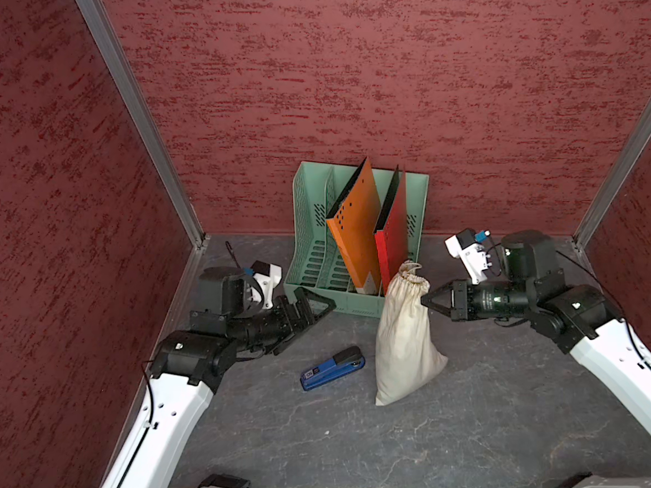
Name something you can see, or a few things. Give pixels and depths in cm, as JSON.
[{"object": "orange folder", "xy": [356, 217], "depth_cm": 93.3}, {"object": "blue black stapler", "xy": [350, 360], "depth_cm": 94.8}]
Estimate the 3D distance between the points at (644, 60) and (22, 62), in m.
1.172
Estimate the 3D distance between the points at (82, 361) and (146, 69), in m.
0.634
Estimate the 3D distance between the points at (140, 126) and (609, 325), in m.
1.044
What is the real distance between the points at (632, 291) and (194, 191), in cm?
122.0
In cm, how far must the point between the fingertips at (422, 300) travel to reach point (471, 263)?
11.0
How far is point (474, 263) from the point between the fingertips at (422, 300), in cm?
11.2
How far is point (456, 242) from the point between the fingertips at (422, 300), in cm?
11.7
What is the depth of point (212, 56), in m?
0.862
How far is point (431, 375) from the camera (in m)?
0.816
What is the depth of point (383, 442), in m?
0.854
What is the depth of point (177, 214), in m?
1.161
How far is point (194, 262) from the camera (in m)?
1.230
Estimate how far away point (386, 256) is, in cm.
87.0
